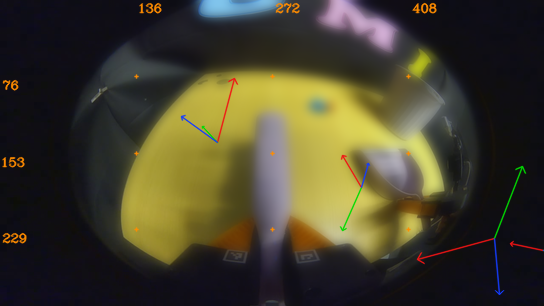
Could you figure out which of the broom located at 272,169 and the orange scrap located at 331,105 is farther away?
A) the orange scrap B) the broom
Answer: A
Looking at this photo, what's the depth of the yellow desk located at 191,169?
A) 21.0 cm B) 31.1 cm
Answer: A
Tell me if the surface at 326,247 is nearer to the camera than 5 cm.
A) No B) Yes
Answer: A
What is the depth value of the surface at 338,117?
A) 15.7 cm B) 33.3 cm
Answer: B
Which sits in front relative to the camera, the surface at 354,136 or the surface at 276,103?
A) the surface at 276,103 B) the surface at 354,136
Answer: B
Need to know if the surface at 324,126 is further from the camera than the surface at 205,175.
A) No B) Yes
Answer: B
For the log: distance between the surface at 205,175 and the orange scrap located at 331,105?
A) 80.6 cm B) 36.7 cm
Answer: B
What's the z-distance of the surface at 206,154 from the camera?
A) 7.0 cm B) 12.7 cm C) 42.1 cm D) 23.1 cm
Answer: D
